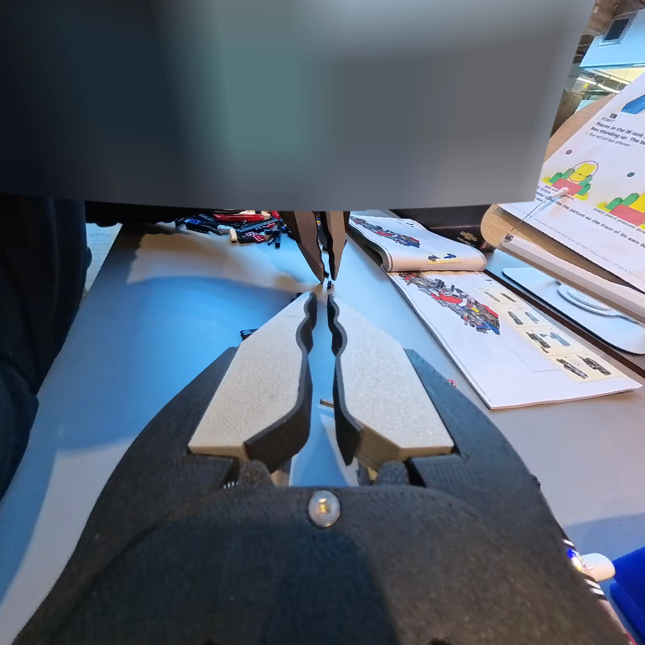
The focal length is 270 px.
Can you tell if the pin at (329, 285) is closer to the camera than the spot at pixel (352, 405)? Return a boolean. false
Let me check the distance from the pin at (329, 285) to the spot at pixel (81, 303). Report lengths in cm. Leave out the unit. 27.3
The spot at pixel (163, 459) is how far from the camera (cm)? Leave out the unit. 6.1
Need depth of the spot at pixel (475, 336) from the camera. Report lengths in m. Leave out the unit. 0.325
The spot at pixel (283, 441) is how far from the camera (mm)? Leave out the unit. 69
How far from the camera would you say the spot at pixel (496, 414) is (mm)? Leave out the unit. 243
